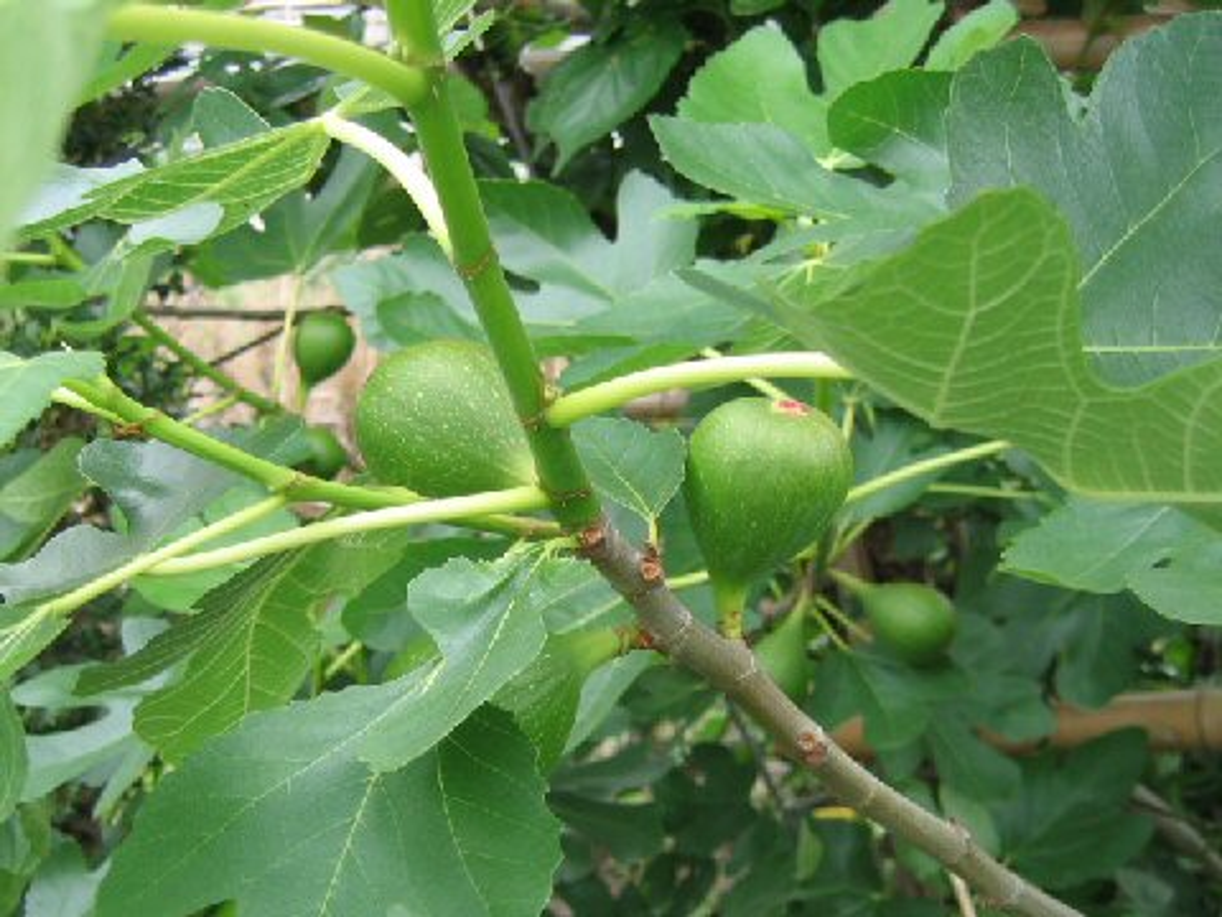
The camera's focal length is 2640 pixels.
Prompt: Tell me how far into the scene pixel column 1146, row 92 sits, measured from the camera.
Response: Maybe 0.563 m.

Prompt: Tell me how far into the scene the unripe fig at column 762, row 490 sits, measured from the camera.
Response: Maybe 0.591 m.

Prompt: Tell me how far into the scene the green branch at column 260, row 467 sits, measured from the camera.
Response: Maybe 0.599 m.

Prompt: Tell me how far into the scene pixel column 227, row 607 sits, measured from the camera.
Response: Maybe 0.638 m.

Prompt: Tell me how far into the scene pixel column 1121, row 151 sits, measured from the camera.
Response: Maybe 0.564 m.

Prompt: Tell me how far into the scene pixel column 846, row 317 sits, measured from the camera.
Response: Maybe 0.481 m.

